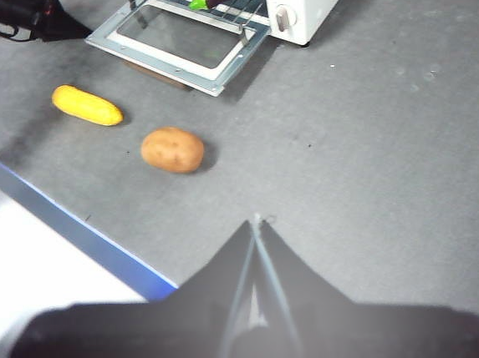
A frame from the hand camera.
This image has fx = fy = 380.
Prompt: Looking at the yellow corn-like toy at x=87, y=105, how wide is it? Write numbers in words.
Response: four centimetres

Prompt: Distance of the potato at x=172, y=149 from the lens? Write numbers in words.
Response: fifty-one centimetres

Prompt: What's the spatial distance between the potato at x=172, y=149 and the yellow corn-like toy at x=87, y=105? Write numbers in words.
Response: nineteen centimetres

